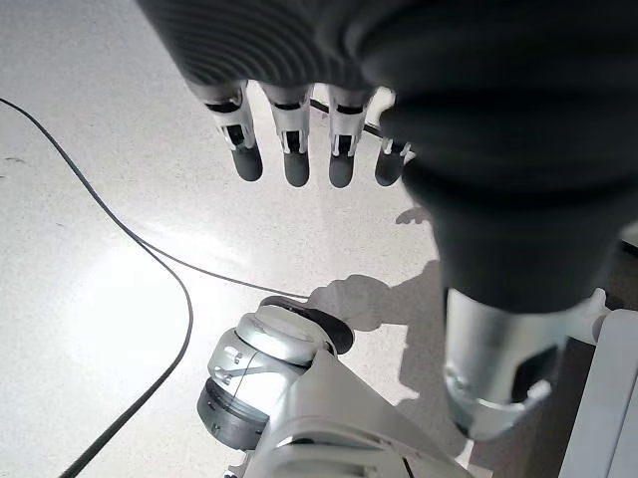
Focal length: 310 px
Q: How far is the point at column 175, row 384 from the point at column 224, row 248? Answer in centimetres.
A: The segment joining the point at column 175, row 384 and the point at column 224, row 248 has a length of 27.8cm.
Q: distance from camera to the point at column 175, row 384? Answer in centimetres.
A: Measured from the camera, the point at column 175, row 384 is 58.8cm away.
Q: What is the depth value of the point at column 224, row 248? Answer in centimetres.
A: In this image, the depth of the point at column 224, row 248 is roughly 61.7cm.
Q: Give the depth of the point at column 444, row 405 relative to the camera. Answer in centimetres.
A: The point at column 444, row 405 has a depth from the camera of 63.1cm.
Q: Give the 3D distance separating the point at column 125, row 344 and the point at column 444, row 405. Answer in centimetres.
A: Measured in 3D, the distance from the point at column 125, row 344 to the point at column 444, row 405 is 64.4cm.
